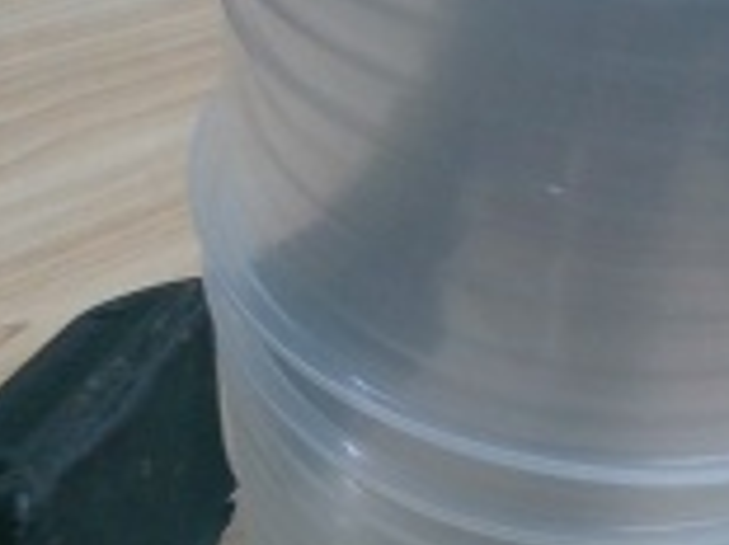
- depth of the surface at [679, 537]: 72 millimetres
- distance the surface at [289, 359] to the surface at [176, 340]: 14 millimetres
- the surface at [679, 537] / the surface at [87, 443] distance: 43 millimetres
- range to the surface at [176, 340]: 90 millimetres
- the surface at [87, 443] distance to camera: 74 millimetres
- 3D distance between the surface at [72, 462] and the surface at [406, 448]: 23 millimetres
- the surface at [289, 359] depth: 81 millimetres
